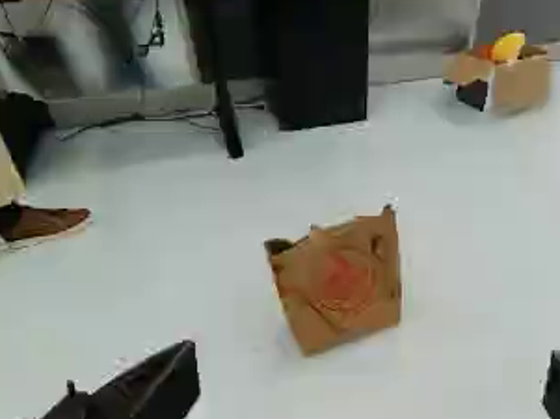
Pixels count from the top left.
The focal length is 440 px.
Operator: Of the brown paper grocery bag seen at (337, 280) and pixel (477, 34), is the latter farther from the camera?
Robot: yes
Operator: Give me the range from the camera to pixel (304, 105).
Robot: 2.13 m
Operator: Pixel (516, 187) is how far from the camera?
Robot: 1.64 m
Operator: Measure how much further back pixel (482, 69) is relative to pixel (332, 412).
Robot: 1.09 m
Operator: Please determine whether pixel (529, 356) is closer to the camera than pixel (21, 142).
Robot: yes
